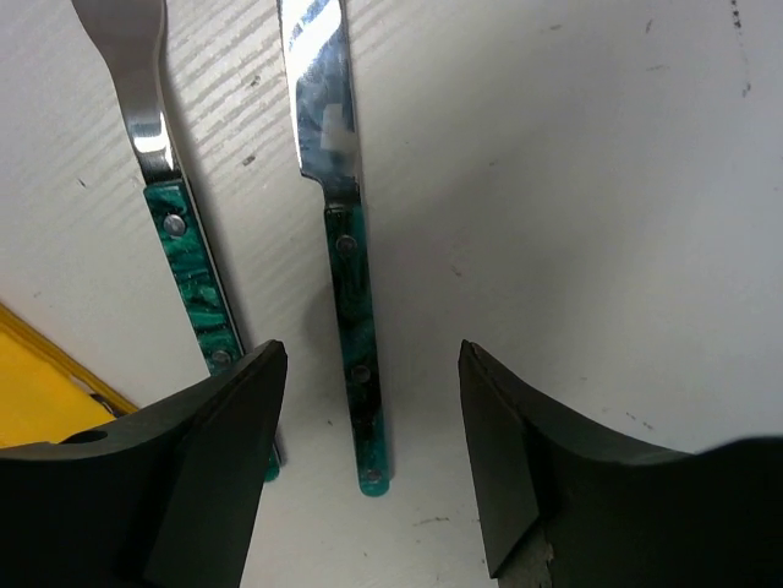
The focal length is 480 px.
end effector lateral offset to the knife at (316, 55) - 15 mm left
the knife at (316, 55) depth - 131 mm
